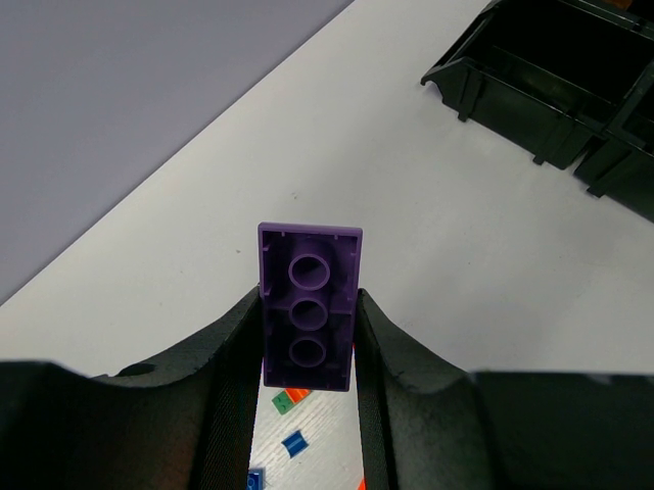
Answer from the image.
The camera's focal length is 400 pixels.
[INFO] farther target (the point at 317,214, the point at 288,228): the point at 317,214
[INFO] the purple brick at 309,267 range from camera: 13.2cm
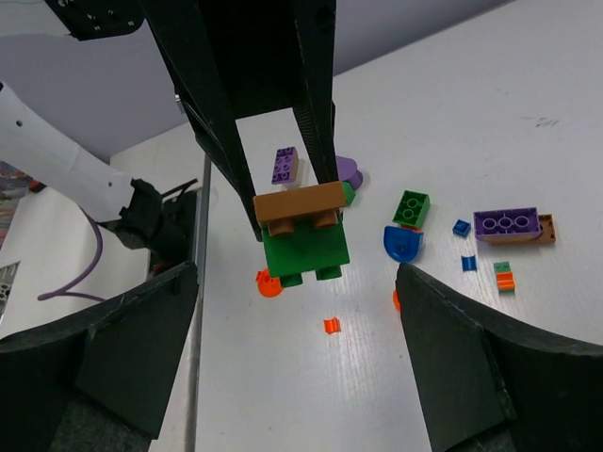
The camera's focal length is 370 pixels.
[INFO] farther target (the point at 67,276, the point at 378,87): the point at 67,276
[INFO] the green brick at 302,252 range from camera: 14.0cm
